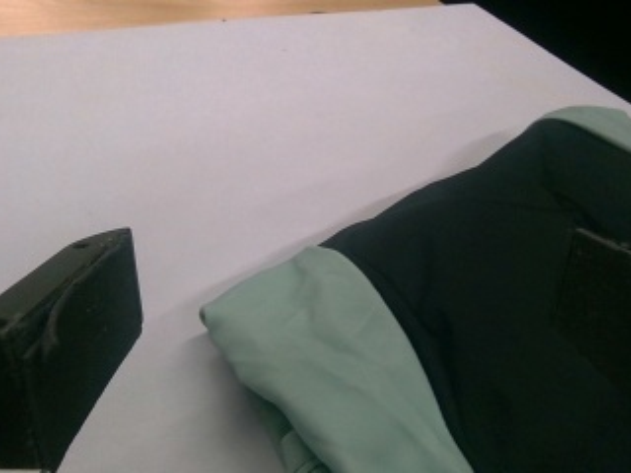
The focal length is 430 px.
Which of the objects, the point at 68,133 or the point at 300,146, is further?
the point at 300,146

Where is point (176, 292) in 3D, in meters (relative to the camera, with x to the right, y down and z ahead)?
(-0.058, 0.023, 0.176)

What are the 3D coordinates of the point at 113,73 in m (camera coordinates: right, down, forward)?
(-0.125, -0.101, 0.257)

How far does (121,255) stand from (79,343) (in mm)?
21

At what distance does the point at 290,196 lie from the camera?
234mm

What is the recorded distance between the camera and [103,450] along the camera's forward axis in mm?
133

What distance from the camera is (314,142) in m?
0.27

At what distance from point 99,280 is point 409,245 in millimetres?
160

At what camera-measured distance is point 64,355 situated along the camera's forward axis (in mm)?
65

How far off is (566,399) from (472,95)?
0.930 feet

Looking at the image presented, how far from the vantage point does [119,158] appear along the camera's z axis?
0.702 feet

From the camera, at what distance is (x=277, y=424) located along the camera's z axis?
144mm

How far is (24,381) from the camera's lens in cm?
5.6

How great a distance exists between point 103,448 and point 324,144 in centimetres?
20.3

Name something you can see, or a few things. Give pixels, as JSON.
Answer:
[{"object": "green folded sleeve", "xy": [326, 355]}]

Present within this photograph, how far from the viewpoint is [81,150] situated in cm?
21.0

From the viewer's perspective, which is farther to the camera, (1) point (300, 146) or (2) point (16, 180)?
(1) point (300, 146)

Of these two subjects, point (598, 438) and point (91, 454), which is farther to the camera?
point (598, 438)
